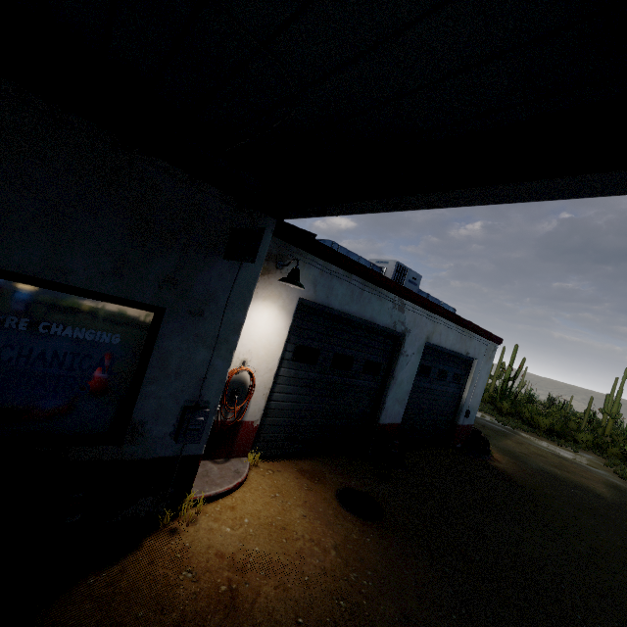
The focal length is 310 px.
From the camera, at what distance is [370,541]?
4.74 metres

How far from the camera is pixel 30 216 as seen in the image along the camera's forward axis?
2680 millimetres

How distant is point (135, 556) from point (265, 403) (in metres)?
2.76

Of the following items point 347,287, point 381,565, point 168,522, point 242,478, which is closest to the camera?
point 168,522

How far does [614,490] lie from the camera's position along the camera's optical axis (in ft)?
44.6

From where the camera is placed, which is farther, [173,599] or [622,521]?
[622,521]

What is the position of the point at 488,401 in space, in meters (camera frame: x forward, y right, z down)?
(35.19, 19.63, 9.84)

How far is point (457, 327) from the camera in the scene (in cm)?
957

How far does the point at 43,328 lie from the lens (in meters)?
2.92

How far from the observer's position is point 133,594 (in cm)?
293

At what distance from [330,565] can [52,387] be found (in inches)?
150

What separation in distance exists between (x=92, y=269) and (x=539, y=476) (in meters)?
15.0

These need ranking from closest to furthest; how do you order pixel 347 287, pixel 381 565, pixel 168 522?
1. pixel 168 522
2. pixel 381 565
3. pixel 347 287

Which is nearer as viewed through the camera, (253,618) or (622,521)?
(253,618)

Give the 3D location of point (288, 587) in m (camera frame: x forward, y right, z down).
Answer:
(3.47, -0.28, 3.03)

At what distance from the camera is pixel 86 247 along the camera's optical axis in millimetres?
2955

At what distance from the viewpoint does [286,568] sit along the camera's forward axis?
373 centimetres

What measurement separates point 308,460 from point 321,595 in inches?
124

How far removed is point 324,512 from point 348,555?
86cm

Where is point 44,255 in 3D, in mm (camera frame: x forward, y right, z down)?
(2781, -2386, -517)

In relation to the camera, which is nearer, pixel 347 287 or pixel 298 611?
pixel 298 611

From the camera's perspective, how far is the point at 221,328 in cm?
394

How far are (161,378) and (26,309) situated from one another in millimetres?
1384
